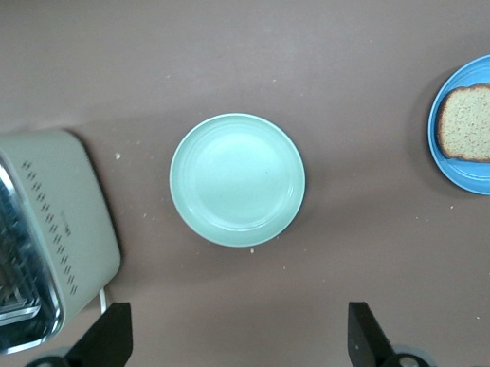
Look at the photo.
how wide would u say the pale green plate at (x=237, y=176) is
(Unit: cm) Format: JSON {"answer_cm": 19.8}
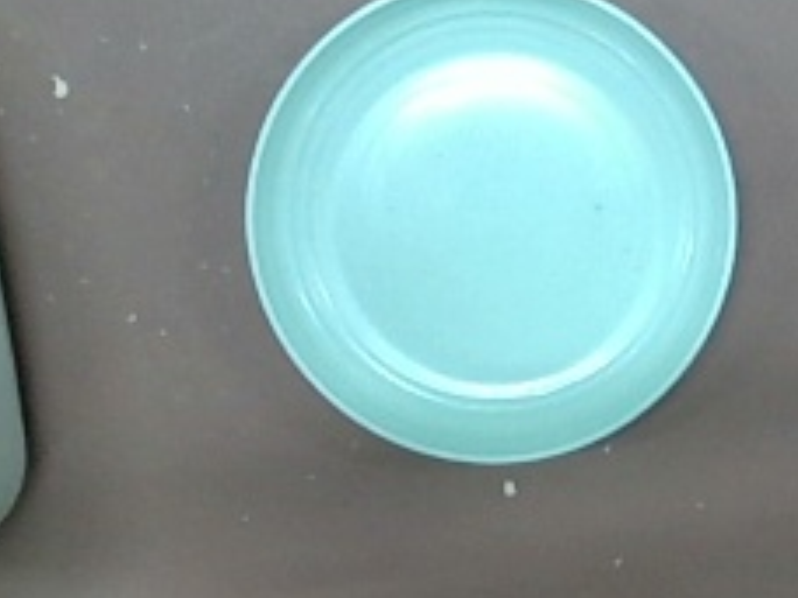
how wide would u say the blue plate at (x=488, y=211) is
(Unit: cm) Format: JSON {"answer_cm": 19.8}
